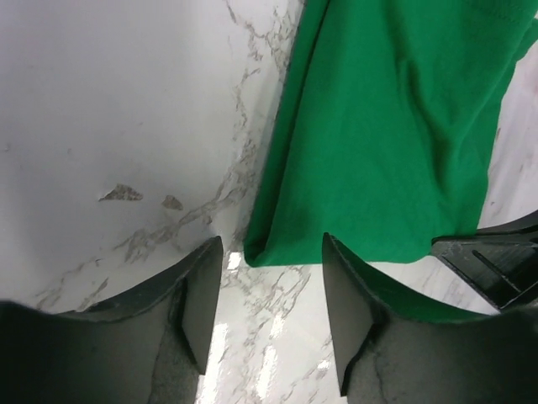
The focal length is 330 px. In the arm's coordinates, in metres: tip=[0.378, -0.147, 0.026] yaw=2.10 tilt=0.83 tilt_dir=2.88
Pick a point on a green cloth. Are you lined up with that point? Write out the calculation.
Green cloth: at (383, 136)
Spot straight below the gripper: (265, 242)
Offset right in the image ~ 0.087 m
Offset up in the image ~ 0.040 m
Image right, in the arm's axes = (cos(yaw), sin(yaw)) = (cos(2.10), sin(2.10)) = (-0.505, 0.863)
Image up, in the arm's axes = (-sin(yaw), cos(yaw)) = (-0.863, -0.505)
Move = offset right * image right + offset up * image up = 0.087 * (-0.505, 0.863) + 0.040 * (-0.863, -0.505) = (-0.078, 0.055) m
Target = tip + move = (0.378, -0.147) + (-0.078, 0.055) = (0.300, -0.092) m
Distance to move = sqrt((-0.078)**2 + 0.055**2) = 0.095 m
Lined up (within 0.02 m)? 0.095 >= 0.02, so no
